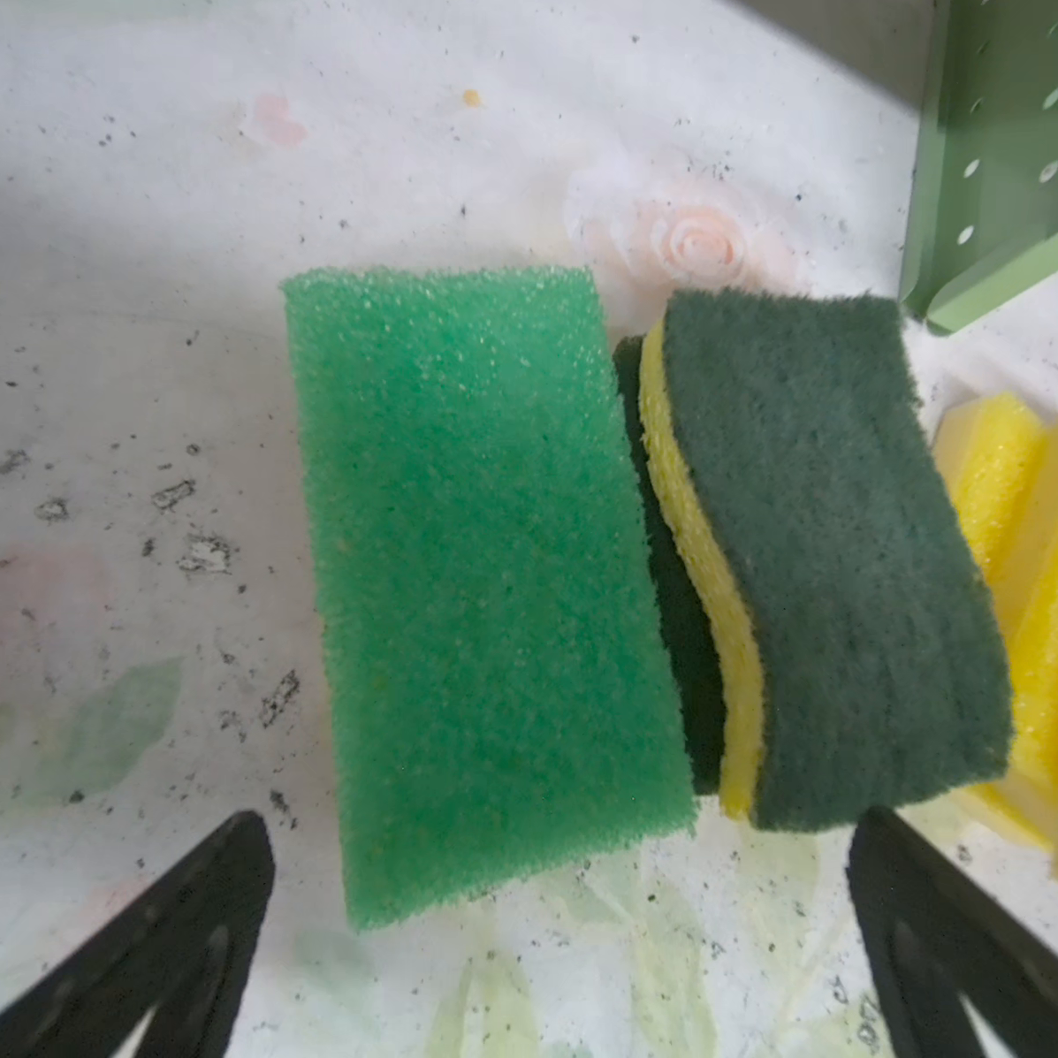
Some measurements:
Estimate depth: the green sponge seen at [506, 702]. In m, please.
About 0.113 meters.
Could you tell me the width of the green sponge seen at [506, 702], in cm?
About 6.5 centimeters.
